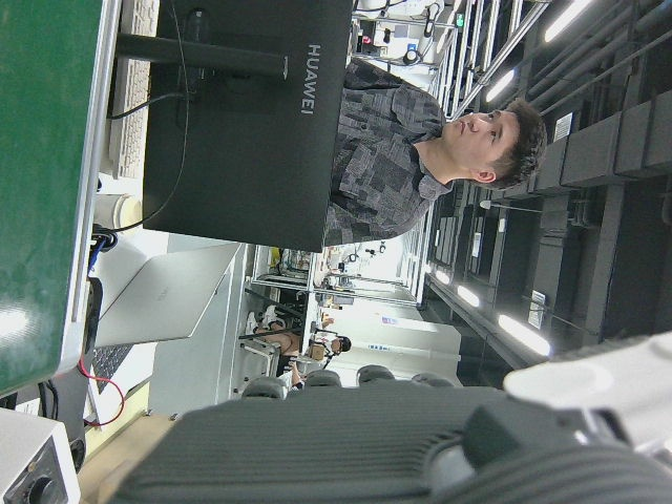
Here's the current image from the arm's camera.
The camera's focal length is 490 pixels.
distance the spot at pixel x=251, y=35 to the spot at pixel x=223, y=106 (centimetres):
12.0
the spot at pixel x=251, y=35 camera distance (centimetres):
76.9
the person at x=420, y=147 distance from lens (centimetres):
107.8
greater camera distance (the spot at pixel x=373, y=432, the spot at pixel x=233, y=74):
spot at pixel x=233, y=74
the spot at pixel x=625, y=422 distance to camera (centimetres):
8.5
the spot at pixel x=33, y=191 depth (from camera) (centimetres):
29.8
